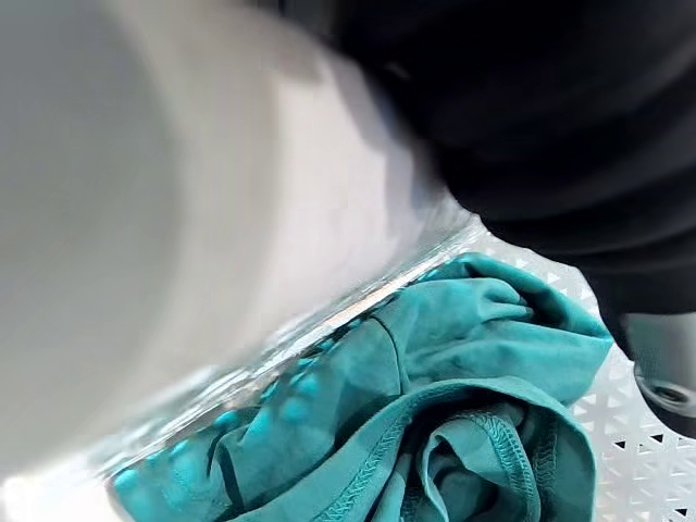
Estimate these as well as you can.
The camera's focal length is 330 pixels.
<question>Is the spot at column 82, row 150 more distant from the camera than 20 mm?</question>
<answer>yes</answer>
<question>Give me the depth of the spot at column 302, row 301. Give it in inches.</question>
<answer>2.8 in</answer>
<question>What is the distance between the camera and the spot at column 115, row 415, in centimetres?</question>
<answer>6.7 cm</answer>
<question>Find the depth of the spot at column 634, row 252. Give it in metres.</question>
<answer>0.065 m</answer>
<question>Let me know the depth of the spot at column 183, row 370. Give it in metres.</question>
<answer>0.064 m</answer>
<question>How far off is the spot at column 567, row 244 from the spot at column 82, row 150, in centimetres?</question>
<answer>7.5 cm</answer>
